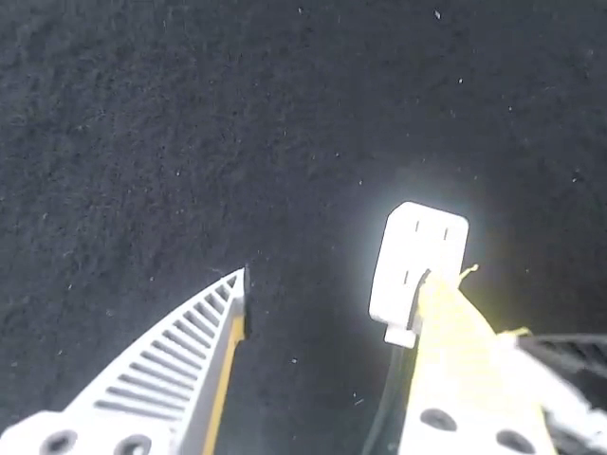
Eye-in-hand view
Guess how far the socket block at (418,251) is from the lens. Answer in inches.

6.7

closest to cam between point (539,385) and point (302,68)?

point (539,385)

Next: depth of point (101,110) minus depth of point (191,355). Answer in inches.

4.3

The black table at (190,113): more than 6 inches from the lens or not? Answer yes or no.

Yes

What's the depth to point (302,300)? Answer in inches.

7.1

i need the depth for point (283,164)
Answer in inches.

7.8

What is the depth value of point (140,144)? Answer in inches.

7.7

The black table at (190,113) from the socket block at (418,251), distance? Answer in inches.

4.7

